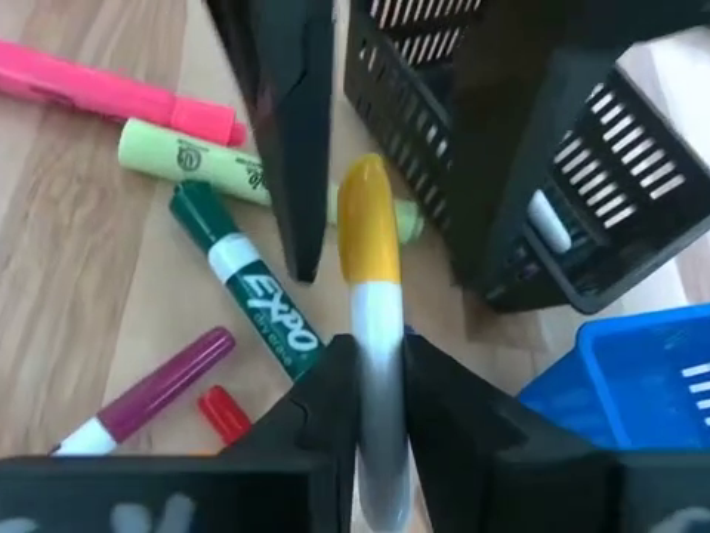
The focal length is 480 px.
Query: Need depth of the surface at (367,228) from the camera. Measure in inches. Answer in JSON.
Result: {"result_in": 4.3}
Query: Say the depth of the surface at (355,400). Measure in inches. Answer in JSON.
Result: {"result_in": 3.2}
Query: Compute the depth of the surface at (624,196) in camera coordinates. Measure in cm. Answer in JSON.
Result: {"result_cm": 23.6}
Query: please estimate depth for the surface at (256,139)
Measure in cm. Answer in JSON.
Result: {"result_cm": 10.4}
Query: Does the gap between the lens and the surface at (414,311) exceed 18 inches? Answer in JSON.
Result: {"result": false}
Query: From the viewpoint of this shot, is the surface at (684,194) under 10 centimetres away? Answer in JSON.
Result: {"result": false}
